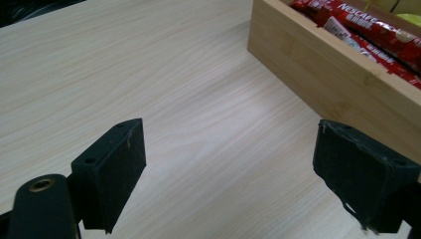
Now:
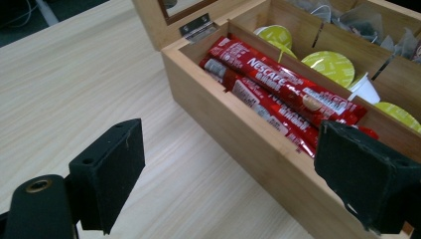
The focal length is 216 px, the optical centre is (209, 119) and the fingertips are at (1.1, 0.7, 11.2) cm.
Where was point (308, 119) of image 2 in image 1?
[395, 54]
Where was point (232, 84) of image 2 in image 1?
[325, 21]
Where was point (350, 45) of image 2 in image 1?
out of view
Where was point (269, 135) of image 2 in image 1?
[361, 60]
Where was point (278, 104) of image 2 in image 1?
[365, 42]
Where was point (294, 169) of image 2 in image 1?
[383, 87]
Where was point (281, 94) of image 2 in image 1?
[372, 32]
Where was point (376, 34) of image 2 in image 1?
out of view
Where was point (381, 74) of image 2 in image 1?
out of view
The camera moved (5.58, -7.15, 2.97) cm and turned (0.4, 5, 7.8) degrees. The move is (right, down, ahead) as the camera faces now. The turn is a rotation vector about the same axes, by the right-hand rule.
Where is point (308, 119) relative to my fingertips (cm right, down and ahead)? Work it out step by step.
Same point in image 1: (395, 54)
Lens distortion: small
Corrected for the turn = (395, 54) rotated by (-0.4, -5, -7.8) degrees = (355, 38)
Parallax in y = 38 - 119 = -81 px
Pixels from centre = 38 - 119 = -81 px
Depth = (focal length × move down - pixels from centre × move ahead) / parallax = (216 × (-7.15) - (-81) × 2.97) / (-81) = (-1544.4 - (-240.57)) / (-81) = -1303.83 / (-81) = 16.1 cm
Right of the camera = (x - centre x) × depth / focal length = (308 - 209) × 16.1 / 216 = 7.4 cm
Down from the camera = (y - centre y) × depth / focal length = (119 - 119) × 16.1 / 216 = 0.0 cm
Offset = (right, down, depth) - fingertips = (7.4, 0.0, 16.1) - (1.1, 0.7, 11.2) = (6.3, -0.7, 4.9) cm
Between the fingers? no
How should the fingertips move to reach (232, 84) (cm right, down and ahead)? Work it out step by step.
Same point in image 1: (325, 21)
Lens distortion: small
Corrected for the turn = (325, 21) rotated by (-0.4, -5, -7.8) degrees = (288, 14)
Parallax in y = 14 - 84 = -70 px
Pixels from centre = 14 - 119 = -105 px
Depth = (focal length × move down - pixels from centre × move ahead) / parallax = (216 × (-7.15) - (-105) × 2.97) / (-70) = (-1544.4 - (-311.85)) / (-70) = -1232.55 / (-70) = 17.6 cm
Right of the camera = (x - centre x) × depth / focal length = (232 - 209) × 17.6 / 216 = 1.9 cm
Down from the camera = (y - centre y) × depth / focal length = (84 - 119) × 17.6 / 216 = -2.9 cm
Offset = (right, down, depth) - fingertips = (1.9, -2.9, 17.6) - (1.1, 0.7, 11.2) = (0.8, -3.6, 6.4) cm
Between the fingers? no
